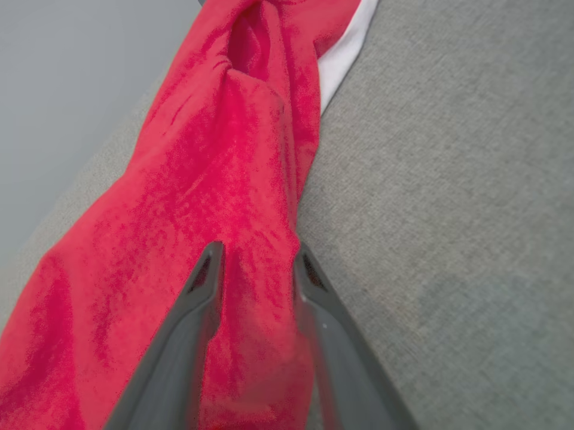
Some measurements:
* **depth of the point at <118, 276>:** 10.4 cm
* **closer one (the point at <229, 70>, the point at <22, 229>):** the point at <229, 70>
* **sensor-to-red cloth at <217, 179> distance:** 12.3 cm
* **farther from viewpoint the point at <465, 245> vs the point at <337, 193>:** the point at <337, 193>
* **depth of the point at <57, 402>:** 10.7 cm
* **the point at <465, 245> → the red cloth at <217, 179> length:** 10.0 cm
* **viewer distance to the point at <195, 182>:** 12.2 cm
